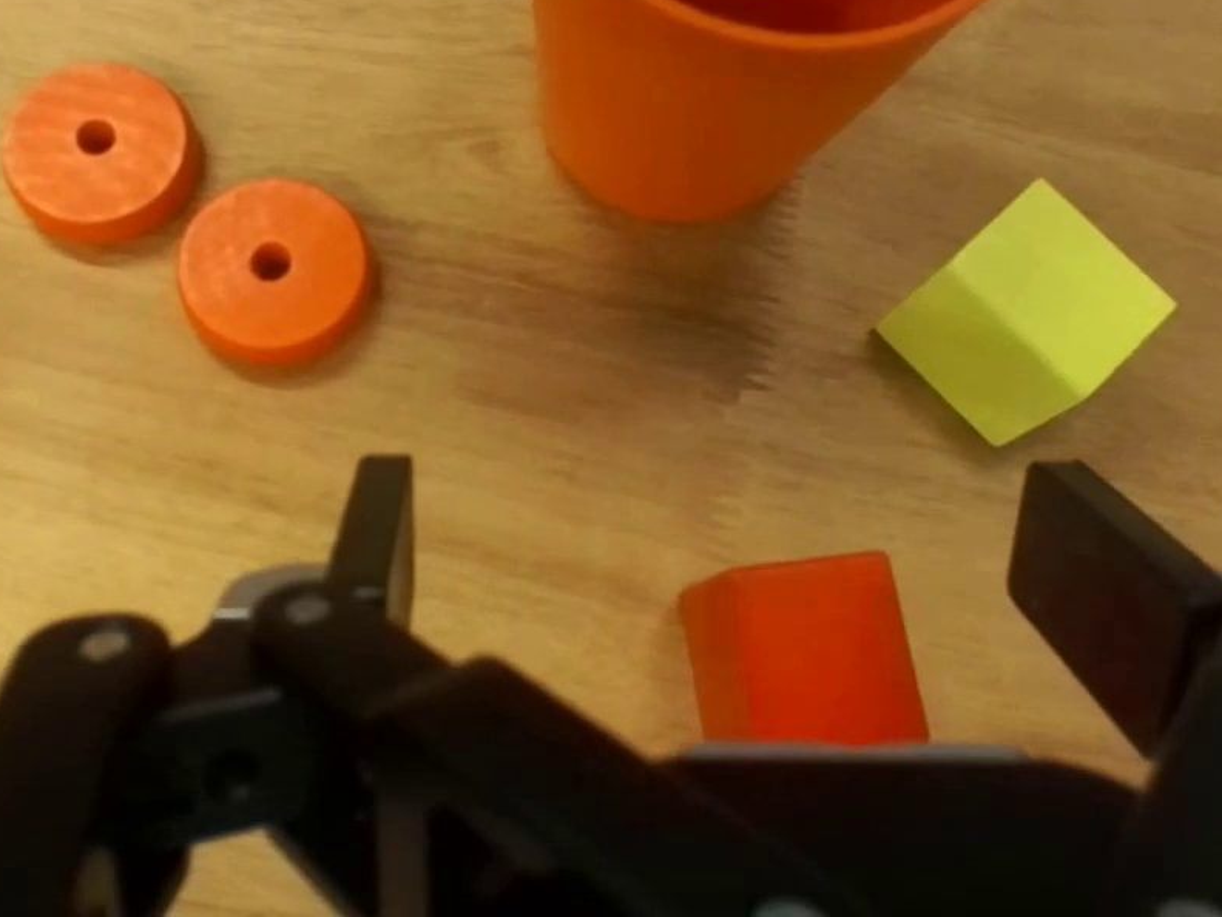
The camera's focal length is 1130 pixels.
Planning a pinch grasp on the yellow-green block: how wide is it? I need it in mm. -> 41 millimeters
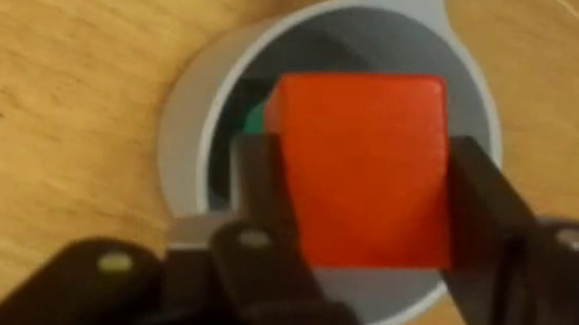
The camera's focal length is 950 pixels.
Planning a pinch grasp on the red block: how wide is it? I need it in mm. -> 28 millimeters
